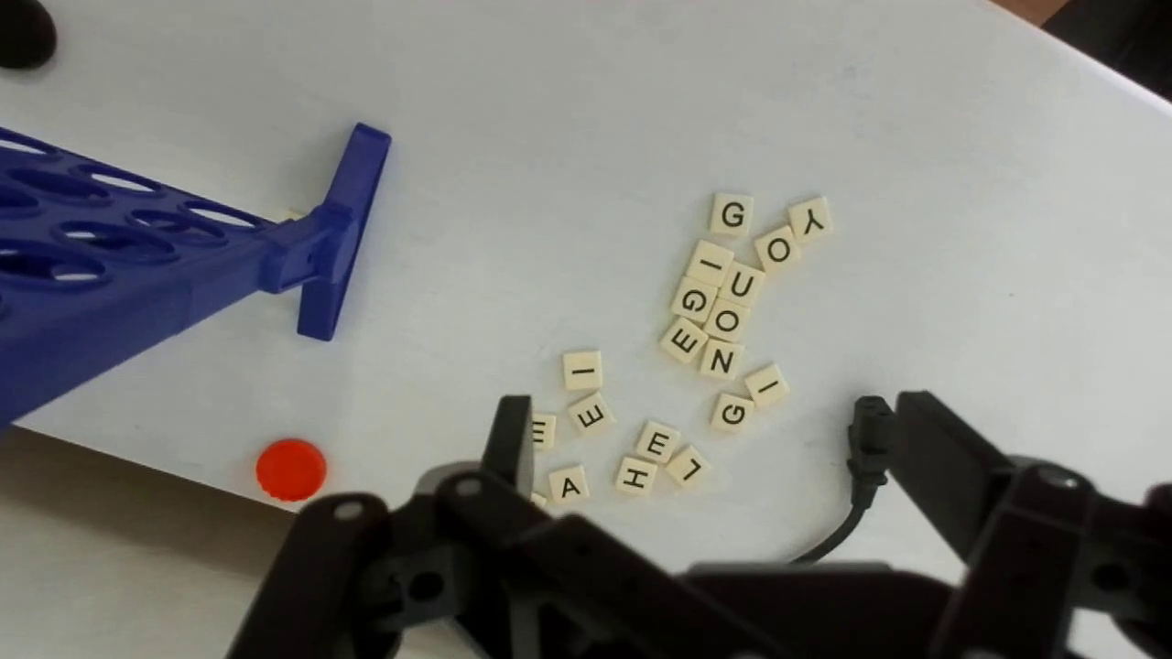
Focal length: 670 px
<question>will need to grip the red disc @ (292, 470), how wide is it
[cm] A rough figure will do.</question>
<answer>3cm</answer>
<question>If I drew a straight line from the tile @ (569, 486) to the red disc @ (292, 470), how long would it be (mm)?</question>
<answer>139mm</answer>
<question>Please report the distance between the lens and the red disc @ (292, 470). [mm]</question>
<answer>335mm</answer>
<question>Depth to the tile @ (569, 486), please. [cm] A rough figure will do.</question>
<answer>35cm</answer>
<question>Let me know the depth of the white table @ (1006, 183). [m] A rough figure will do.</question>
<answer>0.32m</answer>
